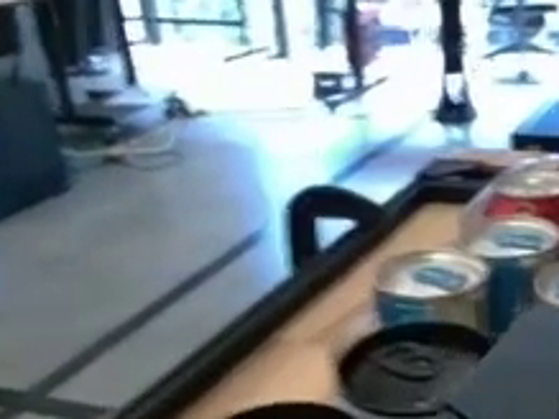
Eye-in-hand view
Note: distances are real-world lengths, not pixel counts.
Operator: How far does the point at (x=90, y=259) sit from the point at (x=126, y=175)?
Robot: 0.97 metres.
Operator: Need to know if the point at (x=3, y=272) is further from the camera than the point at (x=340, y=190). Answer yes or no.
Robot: Yes.
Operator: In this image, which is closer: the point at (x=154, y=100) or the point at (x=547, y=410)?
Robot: The point at (x=547, y=410).
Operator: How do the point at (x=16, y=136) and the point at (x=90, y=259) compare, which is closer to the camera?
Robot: The point at (x=90, y=259).
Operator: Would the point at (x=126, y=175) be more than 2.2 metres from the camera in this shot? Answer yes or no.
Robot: Yes.
